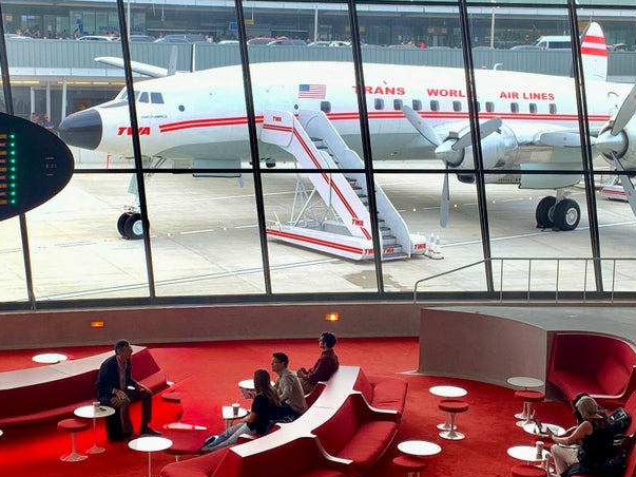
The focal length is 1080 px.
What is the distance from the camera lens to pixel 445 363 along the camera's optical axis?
43.3 ft

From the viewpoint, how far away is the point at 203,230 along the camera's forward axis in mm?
16501

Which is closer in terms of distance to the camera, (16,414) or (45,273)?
(16,414)

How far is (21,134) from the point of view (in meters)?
12.0

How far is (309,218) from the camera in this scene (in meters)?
16.9

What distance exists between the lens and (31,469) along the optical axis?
9696 millimetres

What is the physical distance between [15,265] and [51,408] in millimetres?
5421

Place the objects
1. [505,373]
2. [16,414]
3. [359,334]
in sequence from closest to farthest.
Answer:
[16,414] < [505,373] < [359,334]

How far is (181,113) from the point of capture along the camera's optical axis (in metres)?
17.4

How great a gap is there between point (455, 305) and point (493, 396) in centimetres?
182

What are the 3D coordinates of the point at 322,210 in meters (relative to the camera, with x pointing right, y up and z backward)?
(0.06, 0.43, -16.96)

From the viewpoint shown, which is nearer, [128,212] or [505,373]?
[505,373]

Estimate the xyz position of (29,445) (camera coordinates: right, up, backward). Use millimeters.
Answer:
(-2823, -2020, -10329)

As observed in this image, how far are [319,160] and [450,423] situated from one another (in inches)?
263

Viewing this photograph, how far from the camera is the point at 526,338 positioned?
12.4 m

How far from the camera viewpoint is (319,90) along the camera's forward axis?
17.5 meters

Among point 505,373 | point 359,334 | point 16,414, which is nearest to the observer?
point 16,414

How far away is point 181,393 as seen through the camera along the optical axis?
12229mm

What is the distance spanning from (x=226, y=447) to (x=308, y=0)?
7.82m

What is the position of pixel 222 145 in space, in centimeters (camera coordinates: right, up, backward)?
(-155, 149, -1750)

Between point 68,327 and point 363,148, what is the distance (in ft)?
16.0

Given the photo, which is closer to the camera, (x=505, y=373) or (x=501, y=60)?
(x=505, y=373)

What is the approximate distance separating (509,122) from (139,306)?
21.7 feet
